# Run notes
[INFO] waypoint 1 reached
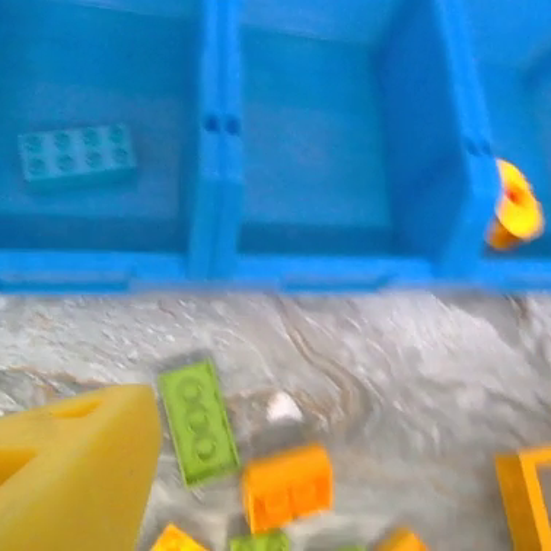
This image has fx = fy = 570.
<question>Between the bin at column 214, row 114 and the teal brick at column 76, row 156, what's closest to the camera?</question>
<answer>The bin.</answer>
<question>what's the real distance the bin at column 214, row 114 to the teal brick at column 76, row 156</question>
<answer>11.6 centimetres.</answer>
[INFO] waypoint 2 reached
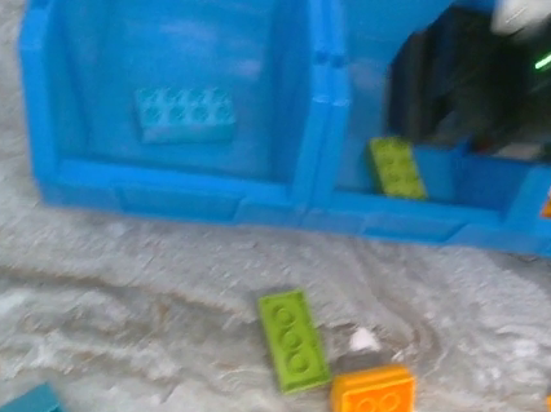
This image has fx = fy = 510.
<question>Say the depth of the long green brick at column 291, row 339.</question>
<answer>32.7 centimetres.</answer>
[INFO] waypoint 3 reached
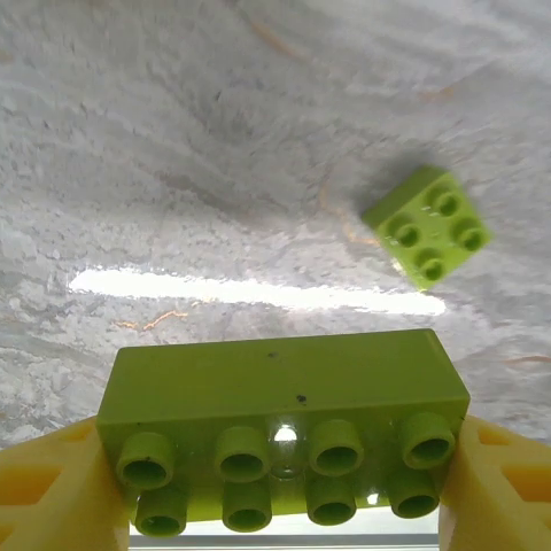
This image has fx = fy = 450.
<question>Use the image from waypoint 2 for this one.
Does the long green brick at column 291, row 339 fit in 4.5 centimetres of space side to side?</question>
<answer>Yes.</answer>
